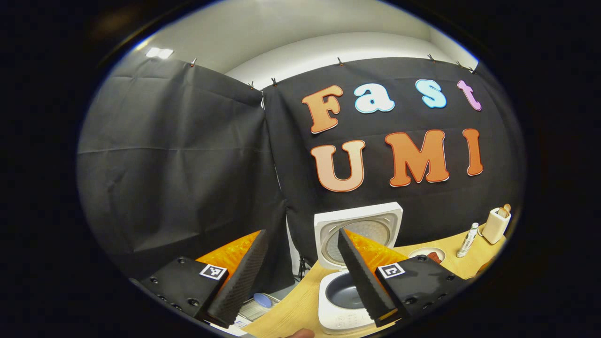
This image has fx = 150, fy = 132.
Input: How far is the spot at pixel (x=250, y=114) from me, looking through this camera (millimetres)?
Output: Around 919 millimetres
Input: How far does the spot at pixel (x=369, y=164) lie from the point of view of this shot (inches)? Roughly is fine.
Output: Around 29 inches
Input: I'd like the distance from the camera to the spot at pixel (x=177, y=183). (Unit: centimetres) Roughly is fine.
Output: Around 42 centimetres
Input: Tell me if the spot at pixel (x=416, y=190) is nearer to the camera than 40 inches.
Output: Yep
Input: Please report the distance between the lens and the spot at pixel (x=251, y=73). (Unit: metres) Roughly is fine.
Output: Around 1.17 metres
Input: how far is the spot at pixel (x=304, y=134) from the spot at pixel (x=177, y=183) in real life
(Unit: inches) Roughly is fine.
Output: Around 31 inches
